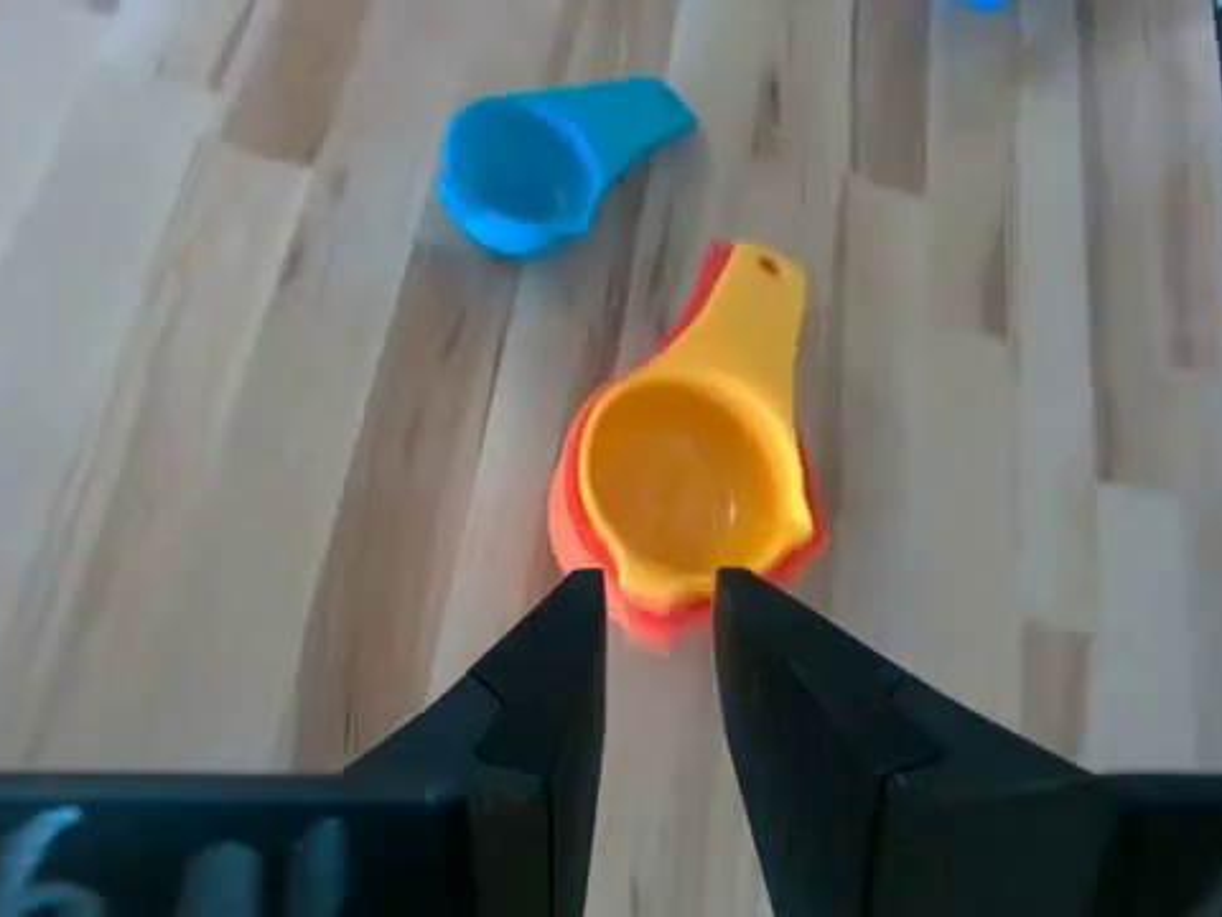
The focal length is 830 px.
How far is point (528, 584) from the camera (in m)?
0.296
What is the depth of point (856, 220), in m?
0.378
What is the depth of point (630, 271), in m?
0.343
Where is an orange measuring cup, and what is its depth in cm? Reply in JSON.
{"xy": [681, 492], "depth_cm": 28.0}
